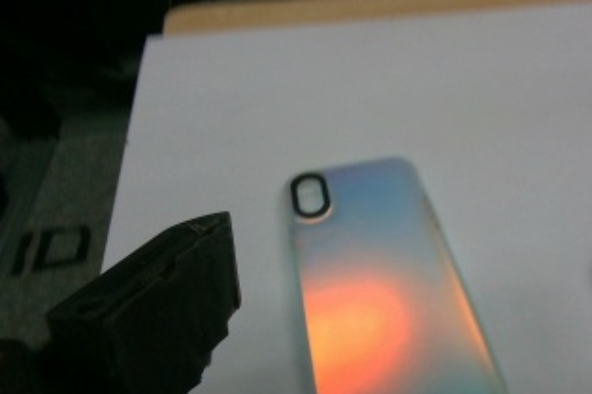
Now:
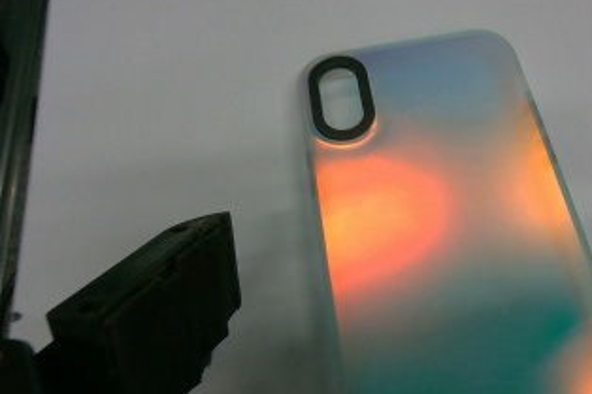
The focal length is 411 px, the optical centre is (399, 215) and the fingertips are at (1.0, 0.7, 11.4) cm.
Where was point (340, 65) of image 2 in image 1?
[310, 176]
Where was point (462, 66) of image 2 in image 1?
[385, 177]
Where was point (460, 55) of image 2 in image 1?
[384, 171]
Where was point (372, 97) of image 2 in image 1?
[329, 193]
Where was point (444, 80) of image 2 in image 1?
[374, 184]
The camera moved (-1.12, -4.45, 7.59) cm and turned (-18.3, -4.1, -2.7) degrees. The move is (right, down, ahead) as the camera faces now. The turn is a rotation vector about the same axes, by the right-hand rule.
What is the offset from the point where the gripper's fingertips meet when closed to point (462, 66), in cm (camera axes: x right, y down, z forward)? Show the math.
In image 1: (385, 177)
Lens distortion: small
Without the rotation = (385, 177) rotated by (18.3, 4.1, 2.7) degrees = (420, 36)
Shift in x = 420 - 462 = -42 px
Pixels from centre = 420 - 399 = 21 px
Depth = (focal length * move right - pixels from centre * move ahead) / shift = (411 * (-1.12) - 21 * 7.59) / (-42) = (-460.32 - 159.39) / (-42) = -619.71 / (-42) = 14.8 cm
Right of the camera = (x - centre x) * depth / focal length = (462 - 399) * 14.8 / 411 = 2.3 cm
Down from the camera = (y - centre y) * depth / focal length = (66 - 215) * 14.8 / 411 = -5.4 cm
From the fingertips = (right, down, depth) - fingertips = (2.3, -5.4, 14.8) - (1.0, 0.7, 11.4) = (1.3, -6.1, 3.4) cm
Is that point where the fingertips would close? no
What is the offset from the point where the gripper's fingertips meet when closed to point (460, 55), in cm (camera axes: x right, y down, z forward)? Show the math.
In image 1: (384, 171)
Lens distortion: small
Without the rotation = (384, 171) rotated by (18.3, 4.1, 2.7) degrees = (419, 28)
Shift in x = 419 - 460 = -41 px
Pixels from centre = 419 - 399 = 20 px
Depth = (focal length * move right - pixels from centre * move ahead) / shift = (411 * (-1.12) - 20 * 7.59) / (-41) = (-460.32 - 151.8) / (-41) = -612.12 / (-41) = 14.9 cm
Right of the camera = (x - centre x) * depth / focal length = (460 - 399) * 14.9 / 411 = 2.2 cm
Down from the camera = (y - centre y) * depth / focal length = (55 - 215) * 14.9 / 411 = -5.8 cm
From the fingertips = (right, down, depth) - fingertips = (2.2, -5.8, 14.9) - (1.0, 0.7, 11.4) = (1.2, -6.5, 3.5) cm
Is that point where the fingertips would close? no
